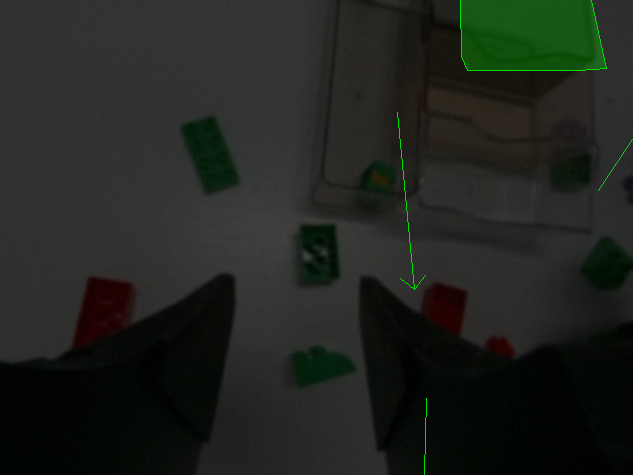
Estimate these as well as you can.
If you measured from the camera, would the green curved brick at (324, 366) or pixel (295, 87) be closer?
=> the green curved brick at (324, 366)
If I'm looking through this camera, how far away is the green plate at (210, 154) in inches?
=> 13.2 inches
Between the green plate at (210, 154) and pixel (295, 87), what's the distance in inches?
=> 4.2 inches
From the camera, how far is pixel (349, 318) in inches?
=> 13.5 inches
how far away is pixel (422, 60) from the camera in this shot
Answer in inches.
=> 12.8 inches
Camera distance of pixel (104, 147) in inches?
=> 13.0 inches
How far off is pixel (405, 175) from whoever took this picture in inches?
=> 13.3 inches
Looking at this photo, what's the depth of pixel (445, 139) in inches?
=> 14.1 inches
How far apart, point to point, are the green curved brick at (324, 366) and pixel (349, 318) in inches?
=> 2.2 inches
